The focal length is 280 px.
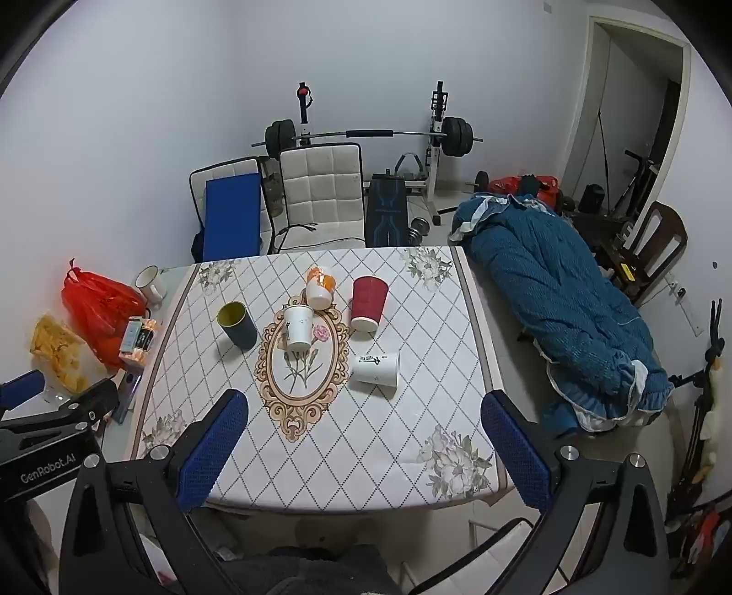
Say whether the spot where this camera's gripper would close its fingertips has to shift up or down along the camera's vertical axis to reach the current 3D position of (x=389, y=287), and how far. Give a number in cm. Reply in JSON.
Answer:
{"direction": "up", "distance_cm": 10.2}

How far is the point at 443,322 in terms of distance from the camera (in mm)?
683

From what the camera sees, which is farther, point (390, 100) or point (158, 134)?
point (390, 100)

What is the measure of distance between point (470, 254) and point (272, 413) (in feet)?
5.370

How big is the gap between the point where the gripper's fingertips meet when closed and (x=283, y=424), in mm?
482

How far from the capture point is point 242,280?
78.8cm

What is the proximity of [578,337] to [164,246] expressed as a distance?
187.6 centimetres

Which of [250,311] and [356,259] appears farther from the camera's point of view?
[356,259]

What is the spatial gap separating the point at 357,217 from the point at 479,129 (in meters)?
1.591

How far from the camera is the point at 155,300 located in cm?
73.5

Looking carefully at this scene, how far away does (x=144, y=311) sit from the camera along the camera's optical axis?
0.708m

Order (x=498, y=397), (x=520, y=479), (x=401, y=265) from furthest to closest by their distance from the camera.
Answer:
(x=401, y=265) > (x=498, y=397) > (x=520, y=479)

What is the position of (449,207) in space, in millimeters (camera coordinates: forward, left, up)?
(2312, -764, 922)

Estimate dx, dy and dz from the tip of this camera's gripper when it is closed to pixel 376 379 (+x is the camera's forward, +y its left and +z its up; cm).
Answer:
(42.3, -2.5, -9.9)

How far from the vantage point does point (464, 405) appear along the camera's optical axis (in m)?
0.551

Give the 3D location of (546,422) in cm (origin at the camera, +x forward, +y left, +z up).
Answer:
(102.7, -84.1, -51.0)

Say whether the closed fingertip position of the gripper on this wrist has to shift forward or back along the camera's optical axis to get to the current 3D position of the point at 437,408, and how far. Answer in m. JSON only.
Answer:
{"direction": "forward", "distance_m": 0.422}

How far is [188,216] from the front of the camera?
1220 millimetres

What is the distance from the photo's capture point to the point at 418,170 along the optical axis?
2.268 meters

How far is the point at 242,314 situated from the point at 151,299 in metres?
0.424

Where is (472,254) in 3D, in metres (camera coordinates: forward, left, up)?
(1.712, -0.708, 0.368)

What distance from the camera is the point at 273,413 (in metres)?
0.552

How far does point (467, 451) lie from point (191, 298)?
845mm

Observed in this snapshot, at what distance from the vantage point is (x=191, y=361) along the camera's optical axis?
62.5 centimetres

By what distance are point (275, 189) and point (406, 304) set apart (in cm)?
195.3

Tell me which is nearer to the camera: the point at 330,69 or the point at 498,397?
the point at 498,397

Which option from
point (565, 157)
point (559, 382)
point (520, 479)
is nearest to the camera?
point (520, 479)
